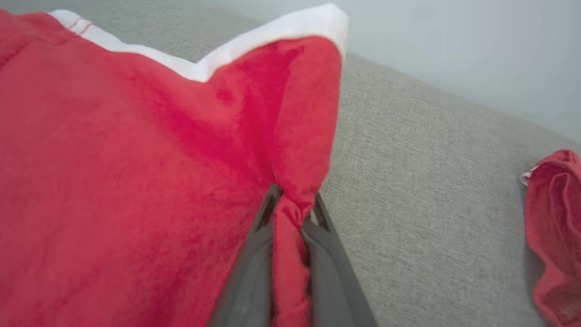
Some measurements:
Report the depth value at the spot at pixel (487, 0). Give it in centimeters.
27.0 cm.
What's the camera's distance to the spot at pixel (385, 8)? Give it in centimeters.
30.8 cm.
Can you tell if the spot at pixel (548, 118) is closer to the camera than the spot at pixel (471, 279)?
No.
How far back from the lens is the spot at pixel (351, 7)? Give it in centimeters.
31.8 cm.
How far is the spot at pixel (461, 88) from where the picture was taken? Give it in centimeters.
35.4 cm.
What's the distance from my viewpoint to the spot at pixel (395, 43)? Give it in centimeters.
33.5 cm.
